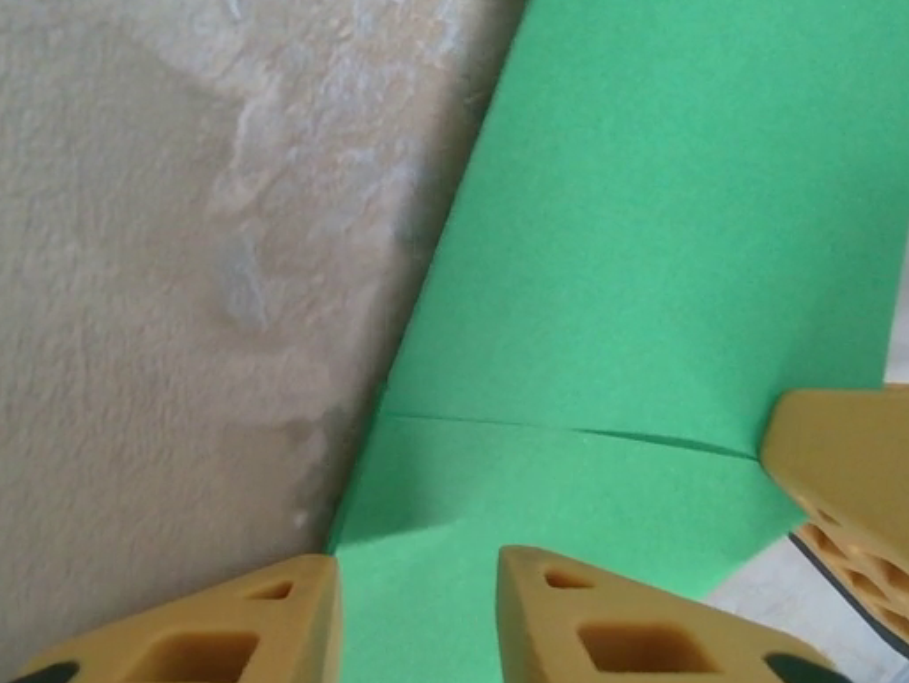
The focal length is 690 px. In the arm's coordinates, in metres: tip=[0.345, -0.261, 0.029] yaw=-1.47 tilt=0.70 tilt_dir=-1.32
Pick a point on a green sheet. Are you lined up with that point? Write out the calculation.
Green sheet: pixel (671, 250)
Spot straight below the gripper: (383, 553)
Gap right in the image ≈ 0.055 m
Gap up in the image ≈ 0.037 m
Image right, in the arm's axes = (cos(yaw), sin(yaw)) = (cos(-1.47), sin(-1.47)) = (0.101, -0.995)
Image up, in the arm's axes = (-sin(yaw), cos(yaw)) = (0.995, 0.101)
Move = gap right × image right + gap up × image up = 0.055 × (0.101, -0.995) + 0.037 × (0.995, 0.101) = (0.042, -0.051) m
Goal = tip + move = (0.345, -0.261) + (0.042, -0.051) = (0.387, -0.312) m
Distance to move = √(0.042² + (-0.051)²) = 0.066 m
Lined up (within 0.02 m)? 0.066 ≥ 0.02, so no
